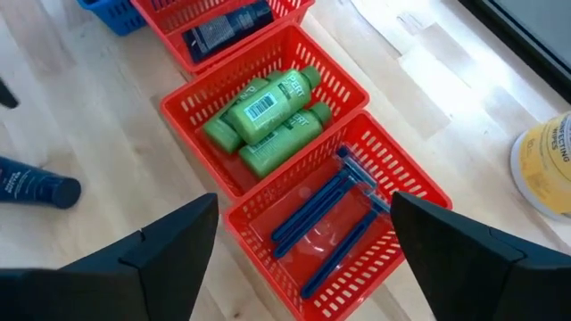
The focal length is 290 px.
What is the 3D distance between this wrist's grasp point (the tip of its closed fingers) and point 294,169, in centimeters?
14.2

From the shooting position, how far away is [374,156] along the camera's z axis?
0.27m

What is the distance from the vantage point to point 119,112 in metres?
0.30

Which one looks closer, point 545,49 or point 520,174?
point 520,174

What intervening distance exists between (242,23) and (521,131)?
13.39 inches

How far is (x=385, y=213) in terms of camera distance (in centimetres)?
27.1

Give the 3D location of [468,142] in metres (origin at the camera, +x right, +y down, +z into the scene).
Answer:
(0.204, -0.021, 0.319)

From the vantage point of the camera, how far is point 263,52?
286 millimetres

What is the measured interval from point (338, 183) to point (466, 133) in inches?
6.65

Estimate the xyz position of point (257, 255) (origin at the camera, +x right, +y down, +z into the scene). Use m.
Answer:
(-0.020, 0.070, 0.214)

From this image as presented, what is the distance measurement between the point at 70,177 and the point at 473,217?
387mm

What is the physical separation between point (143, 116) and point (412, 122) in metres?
0.29

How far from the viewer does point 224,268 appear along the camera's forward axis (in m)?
0.26

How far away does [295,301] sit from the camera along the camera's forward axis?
22.0 cm

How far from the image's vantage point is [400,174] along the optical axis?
258mm

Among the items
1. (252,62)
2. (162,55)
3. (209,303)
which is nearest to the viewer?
(209,303)

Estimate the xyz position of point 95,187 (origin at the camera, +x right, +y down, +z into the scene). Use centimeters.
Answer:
(-18.1, 2.5, 27.6)

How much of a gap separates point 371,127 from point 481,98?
0.18 m

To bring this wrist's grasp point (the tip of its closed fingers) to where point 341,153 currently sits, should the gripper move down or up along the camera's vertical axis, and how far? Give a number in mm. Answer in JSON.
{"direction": "up", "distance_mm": 26}

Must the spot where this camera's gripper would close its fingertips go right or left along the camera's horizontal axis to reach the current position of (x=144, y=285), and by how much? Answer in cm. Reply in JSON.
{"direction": "left", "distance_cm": 3.9}

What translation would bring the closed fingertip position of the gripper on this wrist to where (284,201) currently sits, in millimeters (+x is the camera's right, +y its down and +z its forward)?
(-11, 20, 171)

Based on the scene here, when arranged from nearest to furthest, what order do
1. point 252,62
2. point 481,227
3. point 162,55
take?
point 481,227, point 252,62, point 162,55

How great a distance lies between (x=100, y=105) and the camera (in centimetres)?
30.4

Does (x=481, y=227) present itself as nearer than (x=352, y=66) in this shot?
Yes

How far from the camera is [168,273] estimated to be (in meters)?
0.07

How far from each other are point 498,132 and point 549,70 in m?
0.12
